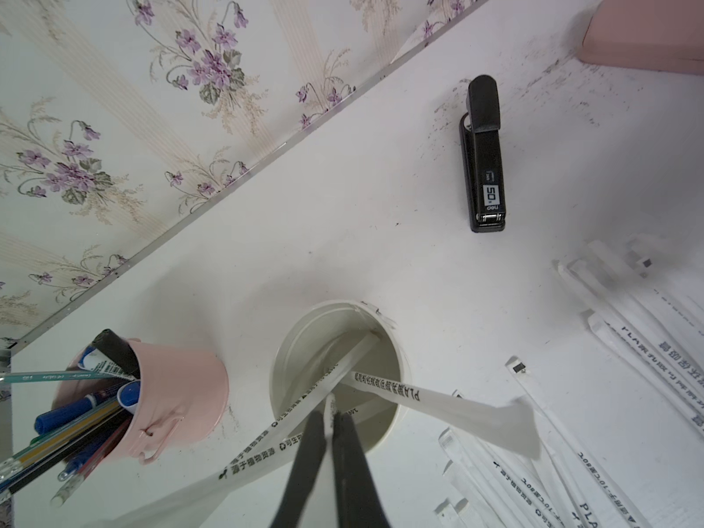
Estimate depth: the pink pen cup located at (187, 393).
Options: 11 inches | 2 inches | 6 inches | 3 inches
11 inches
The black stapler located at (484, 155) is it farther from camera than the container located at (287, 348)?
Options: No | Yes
Yes
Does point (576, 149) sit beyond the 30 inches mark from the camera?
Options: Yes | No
No
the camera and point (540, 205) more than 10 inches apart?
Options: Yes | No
Yes
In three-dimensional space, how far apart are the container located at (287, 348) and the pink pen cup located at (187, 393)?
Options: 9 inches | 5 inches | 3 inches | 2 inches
5 inches
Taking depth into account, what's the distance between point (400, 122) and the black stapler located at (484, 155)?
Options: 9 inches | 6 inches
6 inches
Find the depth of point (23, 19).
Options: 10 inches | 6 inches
10 inches
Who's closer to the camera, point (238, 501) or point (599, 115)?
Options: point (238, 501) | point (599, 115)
point (238, 501)
